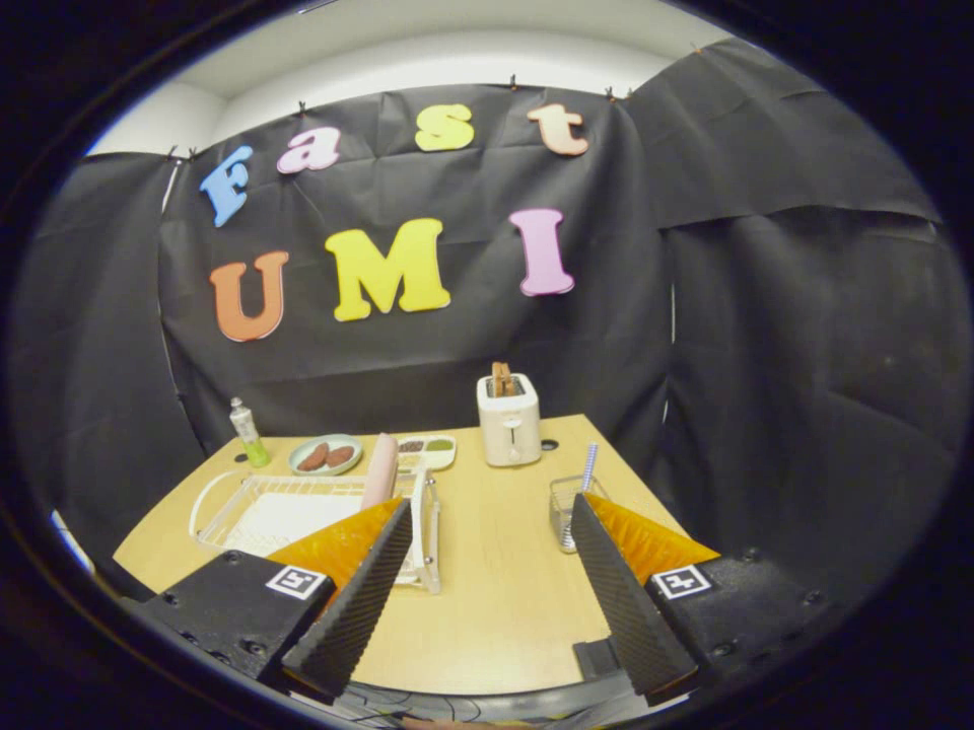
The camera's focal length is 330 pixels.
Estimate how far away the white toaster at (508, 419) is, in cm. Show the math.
Physical size ≈ 11.8 cm
Edge pixels: (480, 423), (538, 416)
Apparent size = sqrt((538 - 480)^2 + (423 - 416)^2) = 58 px
Distance = focal length * physical size / apparent size = 330 * 11.8 / 58 = 67.1 cm
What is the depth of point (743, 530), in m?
0.61
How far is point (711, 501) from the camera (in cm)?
78.2
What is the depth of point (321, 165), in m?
0.71
